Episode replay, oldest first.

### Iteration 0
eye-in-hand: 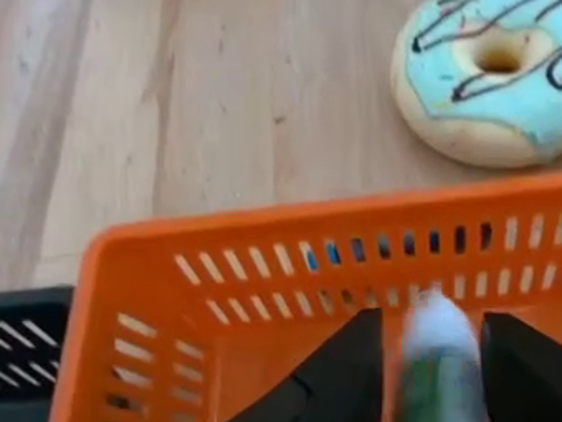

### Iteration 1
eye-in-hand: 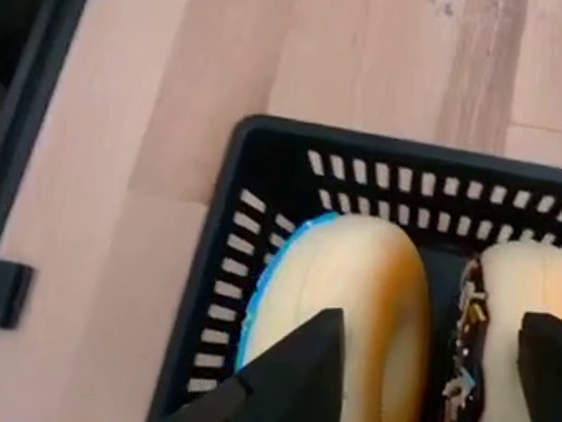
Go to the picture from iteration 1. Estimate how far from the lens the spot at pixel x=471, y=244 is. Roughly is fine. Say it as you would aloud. eighteen centimetres
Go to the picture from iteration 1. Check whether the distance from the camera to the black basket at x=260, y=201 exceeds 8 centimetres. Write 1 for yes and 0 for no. 1
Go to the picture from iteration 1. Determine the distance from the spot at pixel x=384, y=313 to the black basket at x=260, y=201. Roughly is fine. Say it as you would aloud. seven centimetres
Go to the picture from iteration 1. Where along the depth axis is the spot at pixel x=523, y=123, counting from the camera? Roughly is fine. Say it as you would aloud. nineteen centimetres
